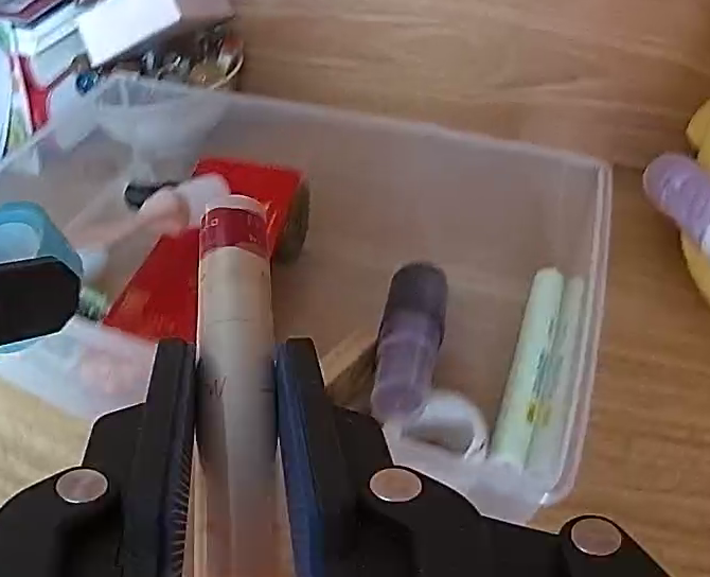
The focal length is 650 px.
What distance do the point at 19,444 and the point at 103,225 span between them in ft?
0.433

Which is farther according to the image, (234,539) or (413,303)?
(413,303)

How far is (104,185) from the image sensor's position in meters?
0.333

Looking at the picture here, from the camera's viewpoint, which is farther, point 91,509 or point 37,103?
point 37,103

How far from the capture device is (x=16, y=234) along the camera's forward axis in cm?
15.5

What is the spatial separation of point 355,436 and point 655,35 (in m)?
0.331

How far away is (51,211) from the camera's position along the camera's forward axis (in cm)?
29.7

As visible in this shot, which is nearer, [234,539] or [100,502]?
[100,502]

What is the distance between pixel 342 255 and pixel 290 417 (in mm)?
234

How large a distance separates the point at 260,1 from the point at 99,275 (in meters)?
0.209

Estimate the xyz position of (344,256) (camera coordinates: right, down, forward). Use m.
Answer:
(-0.005, -0.016, 0.331)

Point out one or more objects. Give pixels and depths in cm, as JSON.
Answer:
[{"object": "tape", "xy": [7, 239], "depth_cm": 15.5}, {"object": "bin", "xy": [585, 345], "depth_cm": 19.4}, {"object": "red cap", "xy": [234, 227], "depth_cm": 13.9}]

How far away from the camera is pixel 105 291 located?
0.975 feet

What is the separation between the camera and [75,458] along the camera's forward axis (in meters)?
0.242

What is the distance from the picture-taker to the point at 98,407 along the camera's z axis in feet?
0.766

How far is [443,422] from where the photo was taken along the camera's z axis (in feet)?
0.754

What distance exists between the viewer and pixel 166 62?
1.205ft

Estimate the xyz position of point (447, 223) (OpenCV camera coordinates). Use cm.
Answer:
(4.4, -3.0, 30.9)
